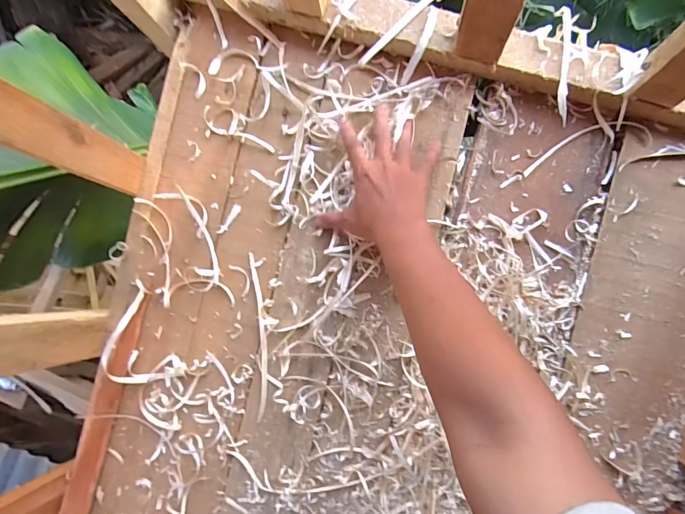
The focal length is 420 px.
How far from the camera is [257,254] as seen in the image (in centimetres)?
52.8

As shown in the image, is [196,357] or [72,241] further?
[72,241]

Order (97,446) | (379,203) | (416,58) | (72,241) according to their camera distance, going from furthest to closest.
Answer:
(72,241)
(97,446)
(416,58)
(379,203)

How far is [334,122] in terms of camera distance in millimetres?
492

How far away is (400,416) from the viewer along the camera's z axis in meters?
0.49

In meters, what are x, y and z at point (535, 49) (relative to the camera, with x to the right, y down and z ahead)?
(0.220, -0.234, 0.461)

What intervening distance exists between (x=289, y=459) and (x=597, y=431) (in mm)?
368

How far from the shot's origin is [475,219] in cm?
49.8

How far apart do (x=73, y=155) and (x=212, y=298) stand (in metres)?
0.20

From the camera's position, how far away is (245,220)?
21.03 inches

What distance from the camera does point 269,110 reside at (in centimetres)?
53.2

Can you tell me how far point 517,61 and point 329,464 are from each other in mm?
521

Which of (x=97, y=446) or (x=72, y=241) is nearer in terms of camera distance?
(x=97, y=446)

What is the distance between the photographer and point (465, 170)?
506mm

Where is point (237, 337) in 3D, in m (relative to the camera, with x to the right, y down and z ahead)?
(-0.127, 0.100, 0.527)

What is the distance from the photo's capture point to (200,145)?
53.6cm

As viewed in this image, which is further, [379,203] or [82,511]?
[82,511]

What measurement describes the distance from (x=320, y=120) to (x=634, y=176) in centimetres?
37.8

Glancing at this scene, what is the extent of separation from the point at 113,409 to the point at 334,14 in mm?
538

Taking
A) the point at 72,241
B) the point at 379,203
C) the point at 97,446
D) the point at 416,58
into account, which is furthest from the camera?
the point at 72,241

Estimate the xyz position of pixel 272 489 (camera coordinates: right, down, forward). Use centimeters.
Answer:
(-8.2, 27.8, 50.2)

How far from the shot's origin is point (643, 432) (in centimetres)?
45.1

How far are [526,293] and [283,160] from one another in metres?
0.34
